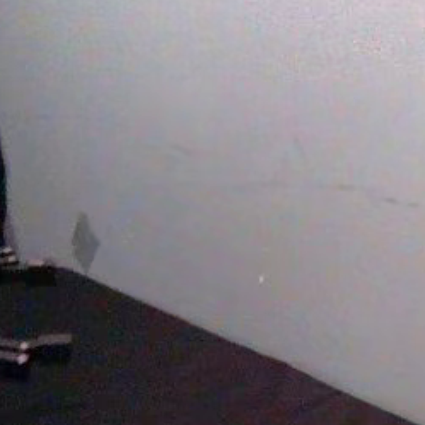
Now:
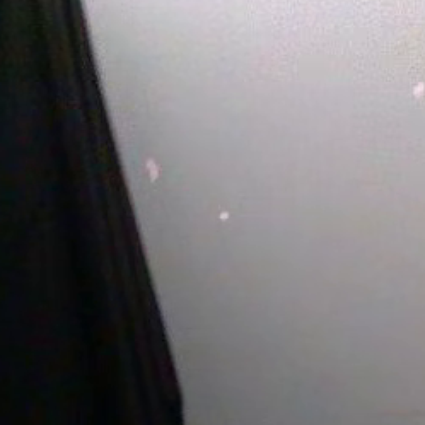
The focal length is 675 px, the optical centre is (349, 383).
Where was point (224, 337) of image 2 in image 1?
[60, 97]
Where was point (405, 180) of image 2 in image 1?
out of view
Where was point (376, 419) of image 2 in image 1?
[226, 191]
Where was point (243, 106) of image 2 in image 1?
out of view
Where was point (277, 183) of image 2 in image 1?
out of view
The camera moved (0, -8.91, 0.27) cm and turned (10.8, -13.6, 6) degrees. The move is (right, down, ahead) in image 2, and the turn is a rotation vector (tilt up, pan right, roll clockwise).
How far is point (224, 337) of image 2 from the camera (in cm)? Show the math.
In image 1: (60, 97)
Lens distortion: small
Without the rotation = (60, 97) rotated by (-10.8, 13.6, -6) degrees = (227, 271)
Disparity in y = 271 - 337 = -66 px
Pixels from centre = 271 - 383 = -112 px
Depth = (focal length · move down - pixels from centre · move ahead) / disparity = (675 · (-8.91) - (-112) · 0.27) / (-66) = (-6014.25 - (-30.24)) / (-66) = -5984.01 / (-66) = 90.7 cm
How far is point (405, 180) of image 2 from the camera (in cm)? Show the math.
In image 1: out of view, so can't triangulate
Depth ≈ 55.5 cm
